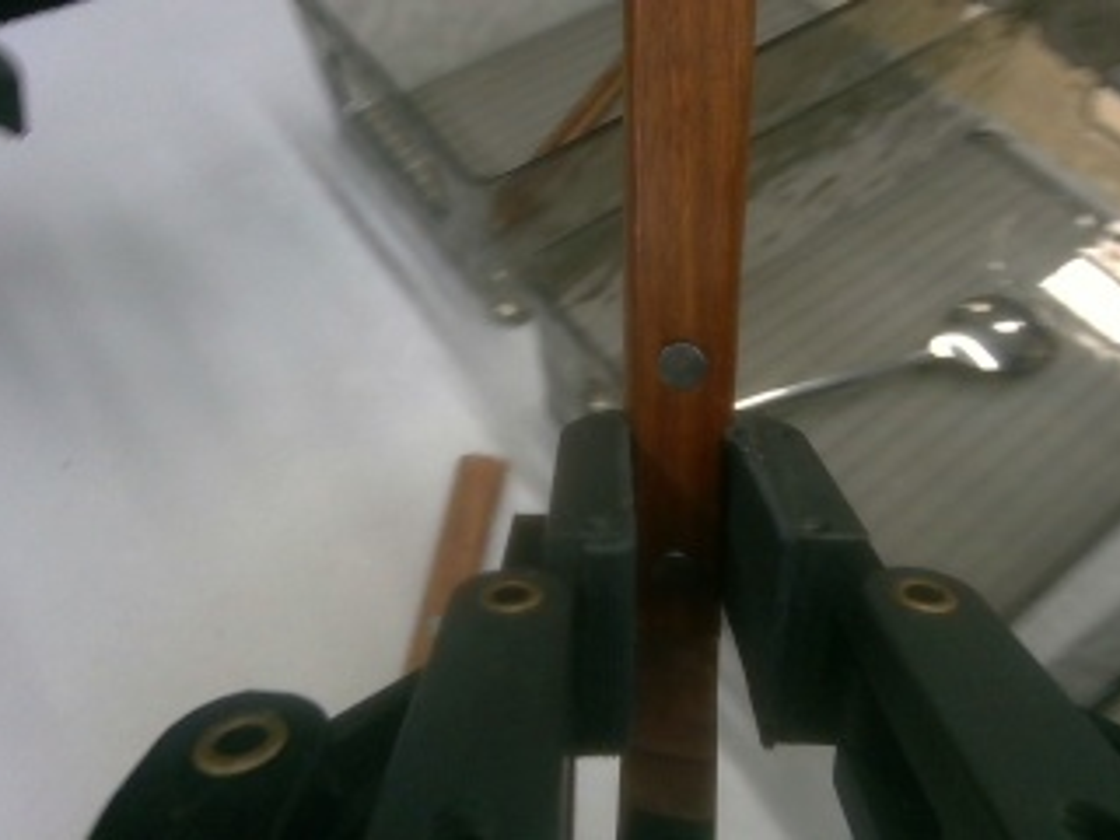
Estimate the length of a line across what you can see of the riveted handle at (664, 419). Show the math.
Real size ≈ 1.1 cm
Edges: (629, 419), (731, 420)
Size in the image = √((731 - 629)² + (420 - 419)²) = 102 px
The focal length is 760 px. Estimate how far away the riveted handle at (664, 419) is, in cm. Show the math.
Depth = focal length · real size / size in the image = 760 · 1.1 / 102 = 8.2 cm
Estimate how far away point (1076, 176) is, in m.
0.337
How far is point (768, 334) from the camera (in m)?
0.301
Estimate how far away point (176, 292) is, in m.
0.308
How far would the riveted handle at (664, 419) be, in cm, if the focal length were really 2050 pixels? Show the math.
Depth = focal length · real size / size in the image = 2050 · 1.1 / 102 = 22.1 cm
